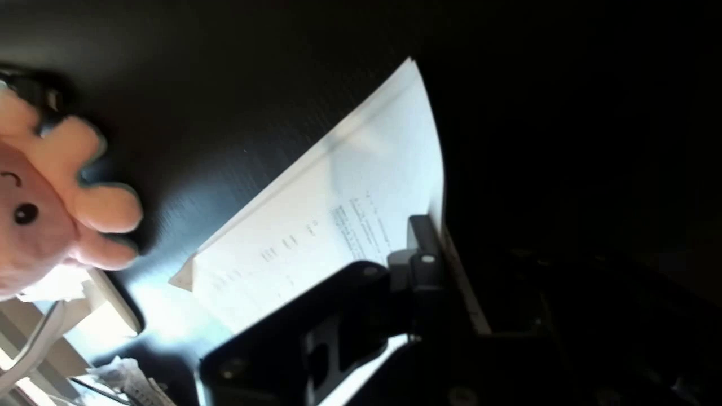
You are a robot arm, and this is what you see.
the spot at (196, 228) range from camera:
307 millimeters.
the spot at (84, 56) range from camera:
262 millimeters.
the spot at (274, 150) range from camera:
230 millimeters.
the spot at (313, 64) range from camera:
190 millimeters.
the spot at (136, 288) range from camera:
404 millimeters.
